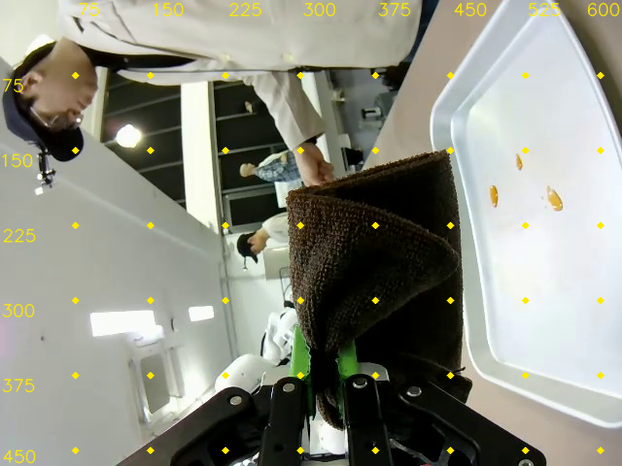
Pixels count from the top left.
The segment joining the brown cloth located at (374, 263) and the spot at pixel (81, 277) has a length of 2.52 m.
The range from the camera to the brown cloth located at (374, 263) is 0.12 m.
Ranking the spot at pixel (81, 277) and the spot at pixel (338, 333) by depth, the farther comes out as the spot at pixel (81, 277).
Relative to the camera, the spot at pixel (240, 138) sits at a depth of 5.77 m.
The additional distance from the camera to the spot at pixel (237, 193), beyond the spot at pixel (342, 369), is 5.79 m.
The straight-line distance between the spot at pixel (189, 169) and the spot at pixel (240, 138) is 1.04 m.
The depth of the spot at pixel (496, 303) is 0.39 m.
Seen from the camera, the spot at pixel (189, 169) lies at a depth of 5.37 m.
